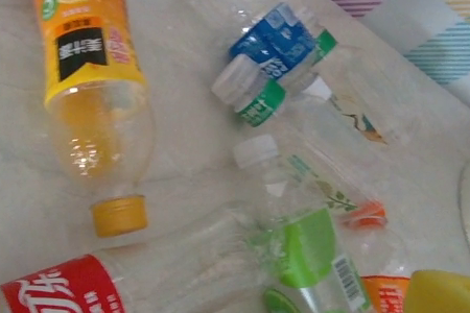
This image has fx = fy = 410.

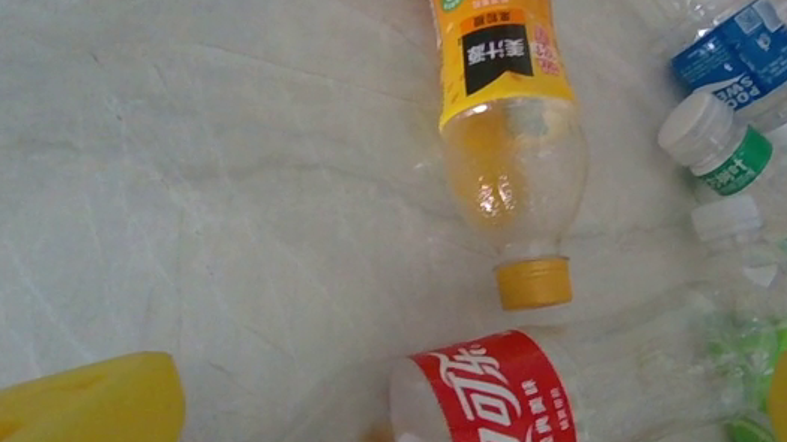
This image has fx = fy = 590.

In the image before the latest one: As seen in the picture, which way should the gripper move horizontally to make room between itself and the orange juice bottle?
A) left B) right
B) right
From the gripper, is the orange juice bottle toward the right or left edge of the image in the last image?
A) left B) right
B) right
